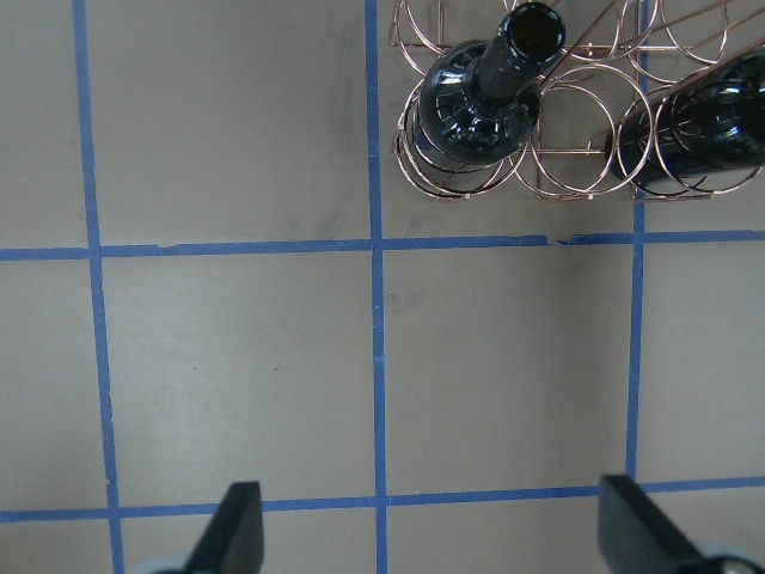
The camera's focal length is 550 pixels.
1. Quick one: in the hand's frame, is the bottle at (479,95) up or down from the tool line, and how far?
Up 14.6 cm.
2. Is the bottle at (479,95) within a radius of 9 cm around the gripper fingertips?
No.
